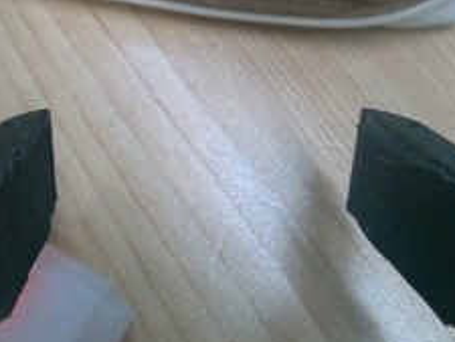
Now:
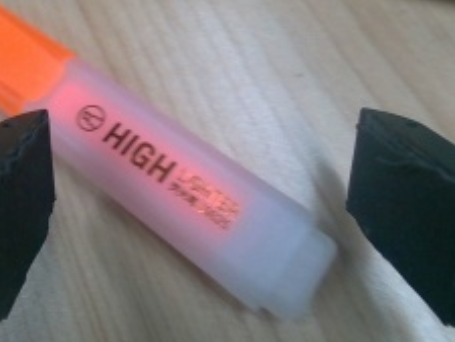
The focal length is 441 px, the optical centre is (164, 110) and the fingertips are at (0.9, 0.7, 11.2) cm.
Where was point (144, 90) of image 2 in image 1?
out of view
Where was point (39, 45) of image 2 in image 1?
out of view
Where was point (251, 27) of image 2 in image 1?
[63, 78]
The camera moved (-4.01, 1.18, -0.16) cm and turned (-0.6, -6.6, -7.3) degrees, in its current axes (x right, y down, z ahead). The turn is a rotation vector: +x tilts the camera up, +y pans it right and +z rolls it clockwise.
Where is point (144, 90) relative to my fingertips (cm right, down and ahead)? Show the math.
Match in image 1: out of view, so can't triangulate
Depth ≈ 12.9 cm
Right of the camera = (x - centre x) · depth / focal length = (144 - 164) · 12.9 / 441 = -0.6 cm
Down from the camera = (y - centre y) · depth / focal length = (90 - 110) · 12.9 / 441 = -0.6 cm
Offset = (right, down, depth) - fingertips = (-0.6, -0.6, 12.9) - (0.9, 0.7, 11.2) = (-1.5, -1.3, 1.7) cm
Is that point where the fingertips would close? no
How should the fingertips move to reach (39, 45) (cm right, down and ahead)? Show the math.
Match in image 1: out of view, so can't triangulate
Depth ≈ 12.3 cm
Right of the camera = (x - centre x) · depth / focal length = (39 - 164) · 12.3 / 441 = -3.5 cm
Down from the camera = (y - centre y) · depth / focal length = (45 - 110) · 12.3 / 441 = -1.8 cm
Offset = (right, down, depth) - fingertips = (-3.5, -1.8, 12.3) - (0.9, 0.7, 11.2) = (-4.4, -2.5, 1.1) cm
Is that point where the fingertips would close? no
